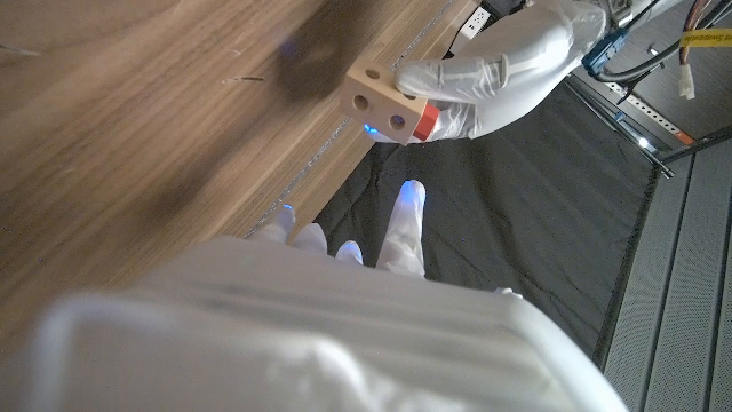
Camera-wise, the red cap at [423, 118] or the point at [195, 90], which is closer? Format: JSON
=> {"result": "point at [195, 90]"}
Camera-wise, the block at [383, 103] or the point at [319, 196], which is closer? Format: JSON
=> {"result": "block at [383, 103]"}
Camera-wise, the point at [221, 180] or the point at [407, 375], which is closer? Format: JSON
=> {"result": "point at [407, 375]"}
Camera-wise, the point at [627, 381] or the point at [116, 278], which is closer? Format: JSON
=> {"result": "point at [116, 278]"}
